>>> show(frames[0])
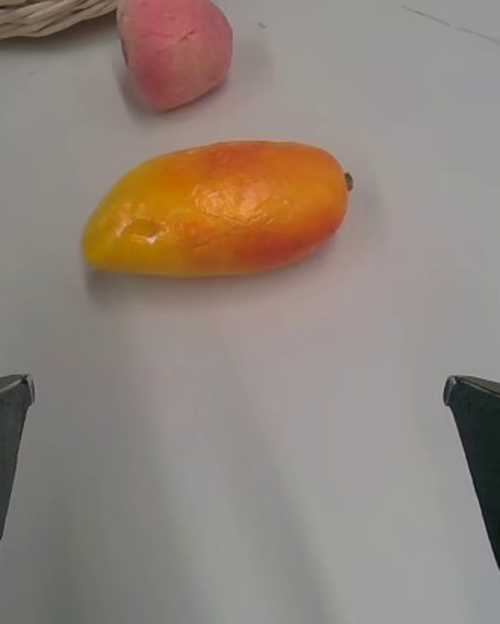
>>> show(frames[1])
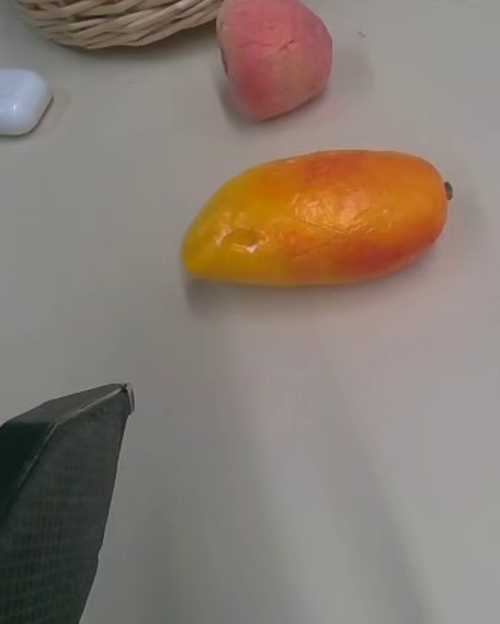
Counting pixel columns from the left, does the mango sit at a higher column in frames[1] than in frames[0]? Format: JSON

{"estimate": "yes"}

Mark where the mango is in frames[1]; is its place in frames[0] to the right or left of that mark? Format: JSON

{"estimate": "left"}

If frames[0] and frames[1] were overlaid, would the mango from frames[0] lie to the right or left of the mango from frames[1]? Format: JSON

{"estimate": "left"}

